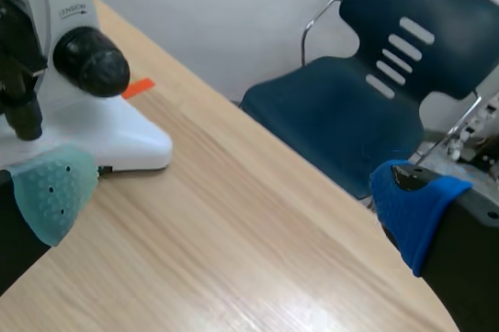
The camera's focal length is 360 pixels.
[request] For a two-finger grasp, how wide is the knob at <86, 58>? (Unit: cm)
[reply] 6.9
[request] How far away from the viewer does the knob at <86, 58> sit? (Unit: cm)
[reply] 30.9
